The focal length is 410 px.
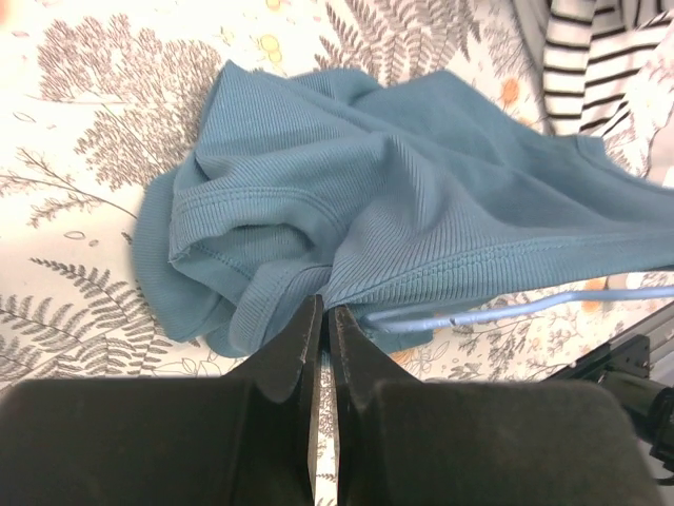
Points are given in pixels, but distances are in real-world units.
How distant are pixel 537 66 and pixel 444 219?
0.886ft

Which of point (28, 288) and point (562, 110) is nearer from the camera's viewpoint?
point (28, 288)

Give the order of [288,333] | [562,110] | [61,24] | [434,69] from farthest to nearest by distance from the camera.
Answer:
[562,110] → [434,69] → [61,24] → [288,333]

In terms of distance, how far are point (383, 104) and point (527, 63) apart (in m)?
0.175

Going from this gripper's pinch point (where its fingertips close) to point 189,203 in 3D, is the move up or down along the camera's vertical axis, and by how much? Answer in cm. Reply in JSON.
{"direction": "up", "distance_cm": 4.1}

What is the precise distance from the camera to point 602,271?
15.9 cm

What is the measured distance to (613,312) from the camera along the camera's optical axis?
461 millimetres

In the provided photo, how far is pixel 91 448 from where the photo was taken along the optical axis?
30 millimetres

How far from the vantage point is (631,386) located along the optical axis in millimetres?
427

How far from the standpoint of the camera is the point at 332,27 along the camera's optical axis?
26.1 cm

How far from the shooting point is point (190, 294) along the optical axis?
8.56 inches

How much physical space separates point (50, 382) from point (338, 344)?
70 mm

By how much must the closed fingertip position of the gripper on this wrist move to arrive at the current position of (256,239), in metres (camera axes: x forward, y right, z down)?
(0.053, -0.034, -0.026)

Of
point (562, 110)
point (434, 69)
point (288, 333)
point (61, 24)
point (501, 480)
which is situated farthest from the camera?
point (562, 110)

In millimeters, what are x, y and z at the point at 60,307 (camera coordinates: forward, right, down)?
(211, -138, 26)

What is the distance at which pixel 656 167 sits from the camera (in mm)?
452

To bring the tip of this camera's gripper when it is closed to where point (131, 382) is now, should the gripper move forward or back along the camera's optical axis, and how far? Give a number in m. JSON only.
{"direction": "back", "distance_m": 0.116}

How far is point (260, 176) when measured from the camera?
184mm

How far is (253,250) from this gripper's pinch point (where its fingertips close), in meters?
0.067

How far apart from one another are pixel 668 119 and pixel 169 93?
0.535 metres

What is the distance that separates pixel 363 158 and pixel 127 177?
0.410 ft

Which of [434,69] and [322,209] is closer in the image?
[322,209]

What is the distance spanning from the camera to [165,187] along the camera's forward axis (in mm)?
213

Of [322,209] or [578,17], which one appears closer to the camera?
[322,209]

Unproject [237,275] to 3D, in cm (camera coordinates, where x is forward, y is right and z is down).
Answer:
(20.3, -4.5, 0.9)

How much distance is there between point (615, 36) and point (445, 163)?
23.2 centimetres

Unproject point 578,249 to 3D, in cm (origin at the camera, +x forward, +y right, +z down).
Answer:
(15.8, 9.6, -0.3)
